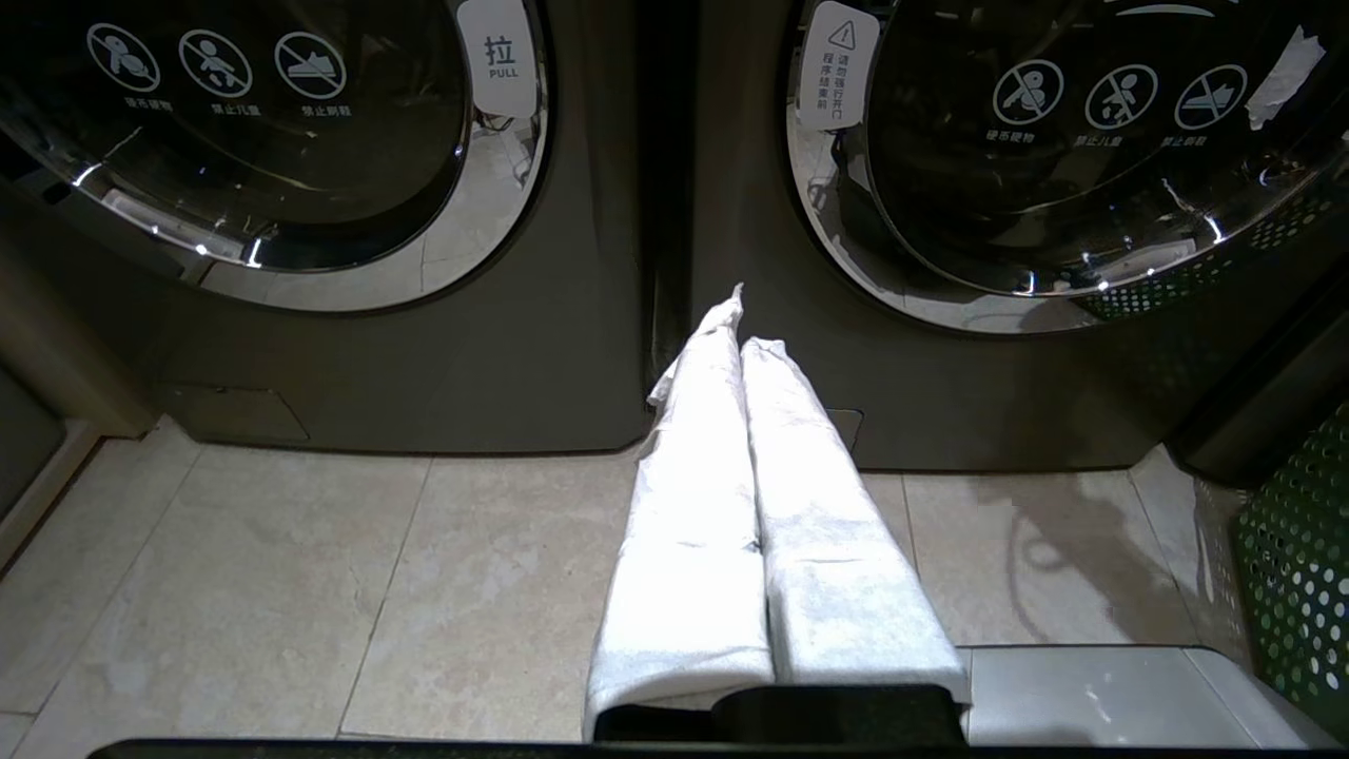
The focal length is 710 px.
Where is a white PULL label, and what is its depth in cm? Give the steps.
Location: (845, 30)
Opposite edges: (801, 60), (868, 73)
Apparent span = √((868 − 801)² + (73 − 60)²) = 68 px
Physical span ≈ 5.4 cm
Distance = focal length × physical span ÷ apparent span = 710 × 5.4 ÷ 68 = 56.4 cm
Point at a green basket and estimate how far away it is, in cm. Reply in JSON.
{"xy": [1290, 536], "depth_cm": 81.7}
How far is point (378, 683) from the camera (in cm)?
80.8
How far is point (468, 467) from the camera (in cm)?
99.5
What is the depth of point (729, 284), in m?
0.738
